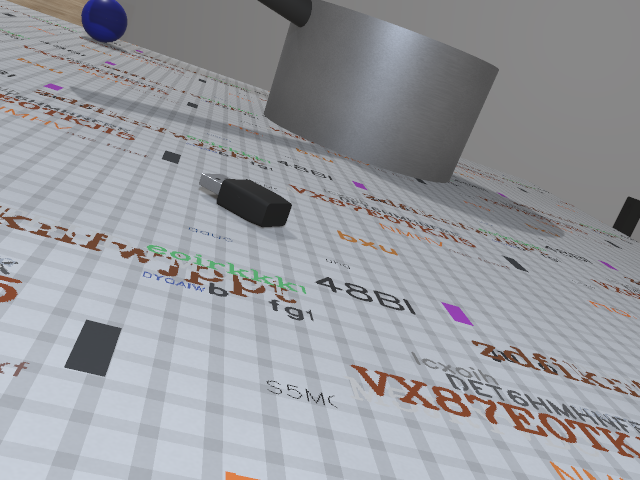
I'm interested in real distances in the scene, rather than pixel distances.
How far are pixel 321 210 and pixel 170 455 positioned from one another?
0.630ft

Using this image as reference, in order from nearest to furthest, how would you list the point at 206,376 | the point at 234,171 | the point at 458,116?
1. the point at 206,376
2. the point at 234,171
3. the point at 458,116

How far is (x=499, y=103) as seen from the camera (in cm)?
351.3

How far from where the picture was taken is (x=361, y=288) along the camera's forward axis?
0.205 m

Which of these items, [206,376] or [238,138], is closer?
[206,376]

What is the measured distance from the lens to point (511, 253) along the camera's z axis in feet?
1.122

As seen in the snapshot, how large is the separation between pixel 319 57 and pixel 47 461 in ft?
1.349

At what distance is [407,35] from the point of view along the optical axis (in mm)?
443

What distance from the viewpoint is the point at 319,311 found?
0.576ft

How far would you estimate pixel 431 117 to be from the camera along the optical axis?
46.8 centimetres

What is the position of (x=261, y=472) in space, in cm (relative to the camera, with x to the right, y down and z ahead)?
(-0.9, 3.7, 10.4)

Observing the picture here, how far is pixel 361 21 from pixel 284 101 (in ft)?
0.277

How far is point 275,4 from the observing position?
18.22 inches

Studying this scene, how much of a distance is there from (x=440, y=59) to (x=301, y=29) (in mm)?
106

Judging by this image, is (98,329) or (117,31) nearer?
(98,329)

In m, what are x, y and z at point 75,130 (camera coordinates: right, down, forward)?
(-0.100, -0.045, 0.268)

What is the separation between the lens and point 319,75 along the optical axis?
0.467 metres
